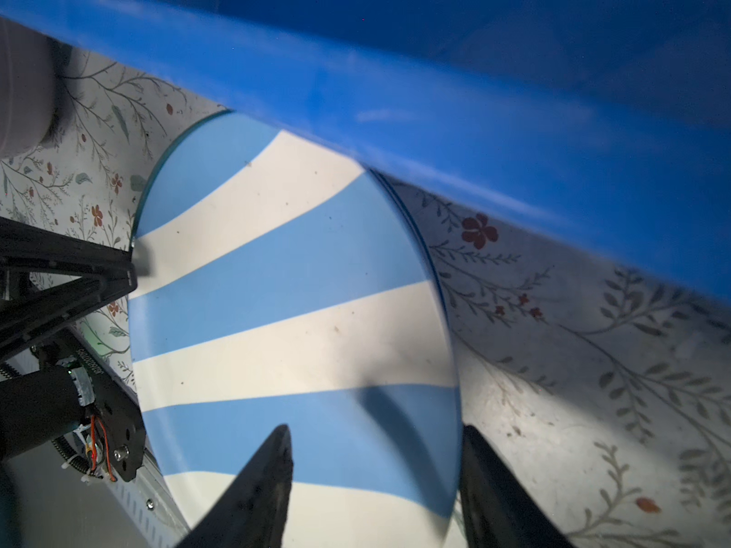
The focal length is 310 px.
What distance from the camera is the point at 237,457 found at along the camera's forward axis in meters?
0.15

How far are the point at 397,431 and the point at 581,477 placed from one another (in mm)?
81

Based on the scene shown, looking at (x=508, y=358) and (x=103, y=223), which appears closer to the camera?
(x=508, y=358)

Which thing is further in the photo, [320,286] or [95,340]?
[95,340]

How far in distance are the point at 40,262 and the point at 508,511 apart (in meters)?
0.20

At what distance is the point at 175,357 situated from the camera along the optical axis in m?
0.18

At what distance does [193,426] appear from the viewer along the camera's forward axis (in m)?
0.17

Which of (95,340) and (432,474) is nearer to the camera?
(432,474)

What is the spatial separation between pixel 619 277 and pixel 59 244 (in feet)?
0.81

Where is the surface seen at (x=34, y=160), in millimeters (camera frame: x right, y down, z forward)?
(-349, -113, 335)

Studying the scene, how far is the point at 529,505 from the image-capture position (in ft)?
0.20

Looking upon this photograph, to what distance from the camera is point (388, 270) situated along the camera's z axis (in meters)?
0.09

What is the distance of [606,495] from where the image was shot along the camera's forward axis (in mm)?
115

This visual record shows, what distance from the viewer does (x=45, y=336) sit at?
15.5 centimetres

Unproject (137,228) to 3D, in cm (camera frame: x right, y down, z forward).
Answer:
(-12.6, -2.4, 17.5)

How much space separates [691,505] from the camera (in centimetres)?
10.3

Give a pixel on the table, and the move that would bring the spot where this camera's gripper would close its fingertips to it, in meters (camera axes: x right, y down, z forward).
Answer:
(618, 427), offset (0.091, 0.004, 0.015)

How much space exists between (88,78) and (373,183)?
317 mm
